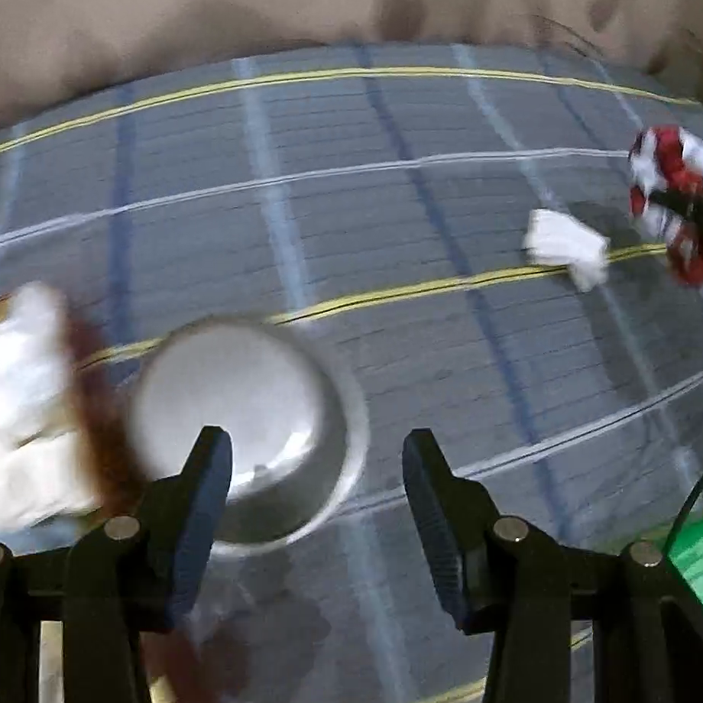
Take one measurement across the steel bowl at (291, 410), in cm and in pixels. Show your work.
Physical size ≈ 11.4 cm
Edge pixels: (170, 335), (329, 515)
Size in the image = sqrt((329 - 170)^2 + (515 - 335)^2) = 240 px
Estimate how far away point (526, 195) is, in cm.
32.3
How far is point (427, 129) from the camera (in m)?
0.351
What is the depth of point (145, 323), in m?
0.258
